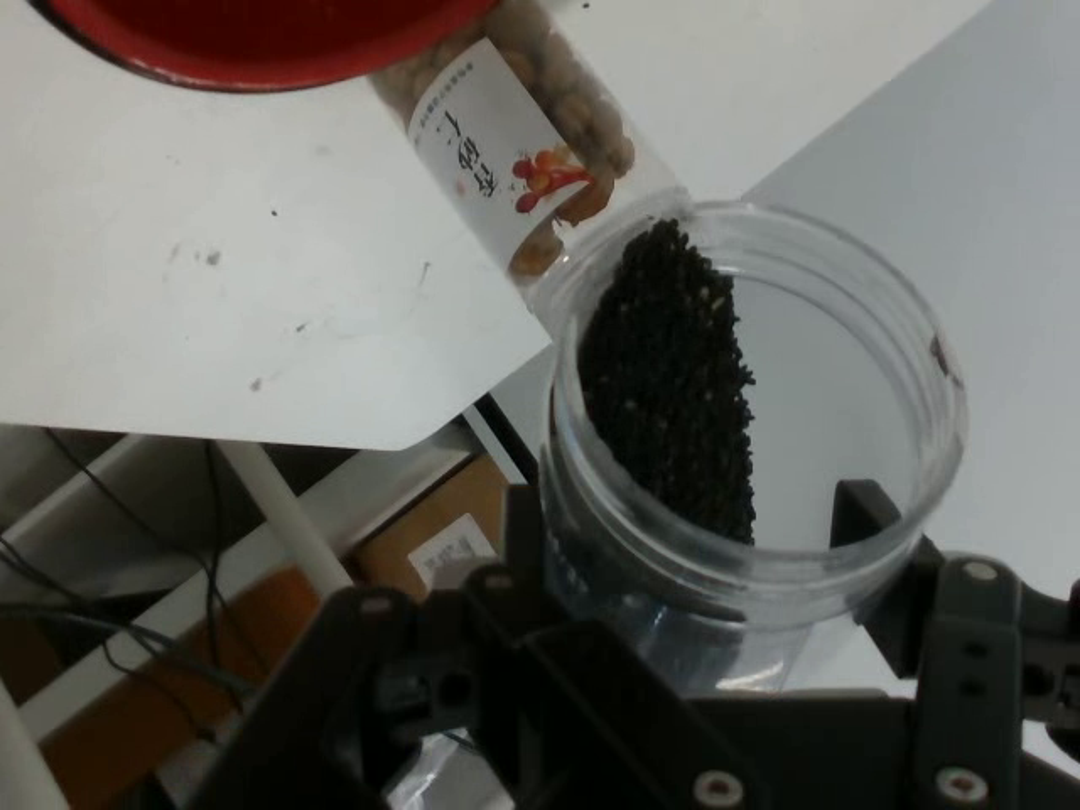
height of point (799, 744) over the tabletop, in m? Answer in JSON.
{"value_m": 0.223}

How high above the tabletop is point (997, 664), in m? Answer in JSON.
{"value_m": 0.230}

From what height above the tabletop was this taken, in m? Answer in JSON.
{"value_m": 0.203}

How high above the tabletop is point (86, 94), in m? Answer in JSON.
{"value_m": 0.000}

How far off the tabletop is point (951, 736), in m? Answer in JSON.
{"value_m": 0.230}

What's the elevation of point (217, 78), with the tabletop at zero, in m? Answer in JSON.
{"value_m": 0.062}

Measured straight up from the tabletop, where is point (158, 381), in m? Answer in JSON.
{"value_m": 0.000}

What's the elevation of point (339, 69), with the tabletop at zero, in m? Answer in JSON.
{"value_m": 0.061}

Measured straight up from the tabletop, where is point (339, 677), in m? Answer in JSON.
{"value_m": 0.189}

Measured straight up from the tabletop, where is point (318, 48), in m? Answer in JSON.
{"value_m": 0.057}

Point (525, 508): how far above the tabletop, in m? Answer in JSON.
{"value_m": 0.178}

